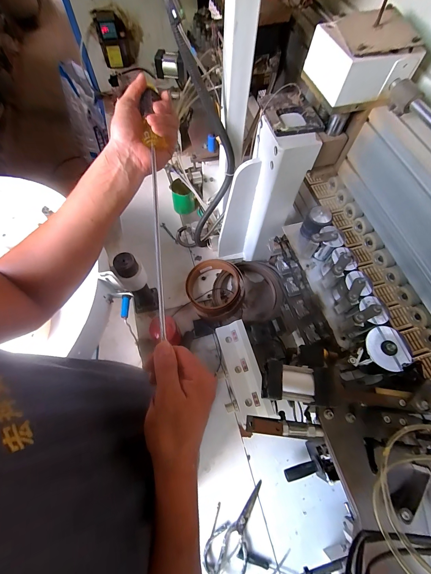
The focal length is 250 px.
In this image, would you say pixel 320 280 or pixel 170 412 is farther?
pixel 320 280

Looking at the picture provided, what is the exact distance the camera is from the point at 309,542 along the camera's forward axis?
0.682 metres

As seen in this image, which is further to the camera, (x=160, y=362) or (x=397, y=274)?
(x=397, y=274)

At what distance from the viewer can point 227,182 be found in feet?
2.841

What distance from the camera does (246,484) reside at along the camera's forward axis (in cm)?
73.7

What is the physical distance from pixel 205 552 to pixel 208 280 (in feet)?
2.649

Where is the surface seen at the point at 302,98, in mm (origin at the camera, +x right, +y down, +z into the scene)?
(210, -456, 608)

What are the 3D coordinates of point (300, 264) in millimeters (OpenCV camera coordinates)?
(245, -65, 723)

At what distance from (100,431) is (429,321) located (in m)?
0.626

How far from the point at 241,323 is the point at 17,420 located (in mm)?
699

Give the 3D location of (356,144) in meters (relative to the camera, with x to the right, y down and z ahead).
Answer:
(0.329, -0.333, 0.586)

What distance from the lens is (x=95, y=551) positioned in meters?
0.169

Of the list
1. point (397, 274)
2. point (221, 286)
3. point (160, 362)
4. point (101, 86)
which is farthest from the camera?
point (101, 86)

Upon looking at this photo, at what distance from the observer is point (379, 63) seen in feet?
1.439

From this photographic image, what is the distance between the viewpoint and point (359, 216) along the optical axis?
0.644 metres

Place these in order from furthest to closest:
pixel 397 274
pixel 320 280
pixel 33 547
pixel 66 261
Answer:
pixel 320 280 > pixel 397 274 > pixel 66 261 > pixel 33 547

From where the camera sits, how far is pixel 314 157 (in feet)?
1.977

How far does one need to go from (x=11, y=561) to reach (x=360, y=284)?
2.172 feet

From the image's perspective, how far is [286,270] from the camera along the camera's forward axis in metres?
0.727

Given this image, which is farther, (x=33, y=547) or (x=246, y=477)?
(x=246, y=477)

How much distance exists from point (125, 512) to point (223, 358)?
62.7 cm

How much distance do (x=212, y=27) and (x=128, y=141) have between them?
2.177ft

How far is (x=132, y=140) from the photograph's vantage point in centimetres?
34.3
